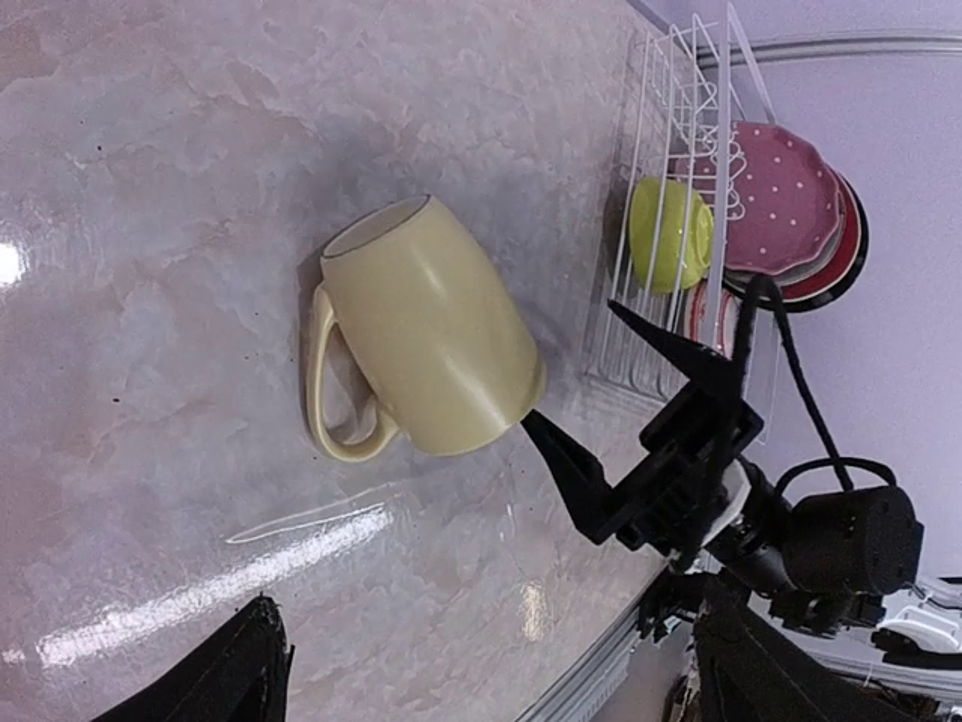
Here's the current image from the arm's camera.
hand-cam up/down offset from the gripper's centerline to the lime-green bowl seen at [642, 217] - Up: 0.4 inches
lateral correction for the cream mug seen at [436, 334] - Left
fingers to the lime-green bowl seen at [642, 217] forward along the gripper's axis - 14.5 inches
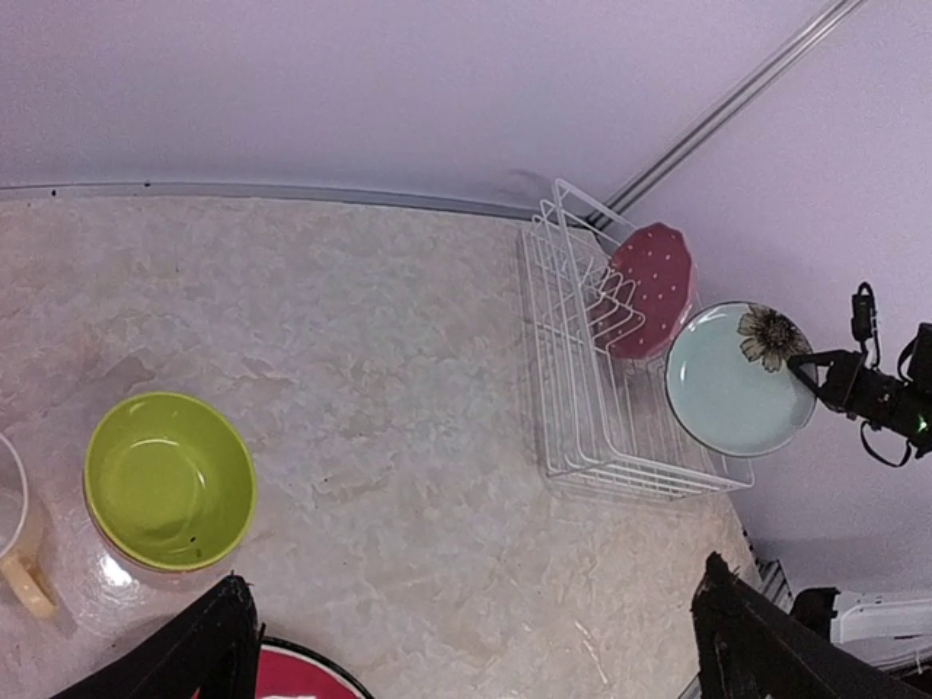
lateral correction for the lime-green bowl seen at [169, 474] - Left
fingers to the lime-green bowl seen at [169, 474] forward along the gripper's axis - 6.9 inches
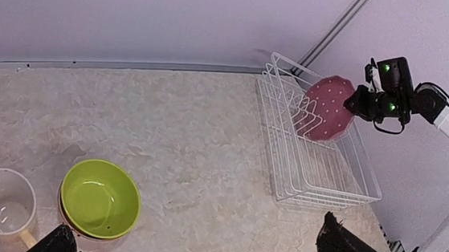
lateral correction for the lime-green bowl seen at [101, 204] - Left
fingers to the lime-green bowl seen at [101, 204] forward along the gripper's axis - 8.5 inches
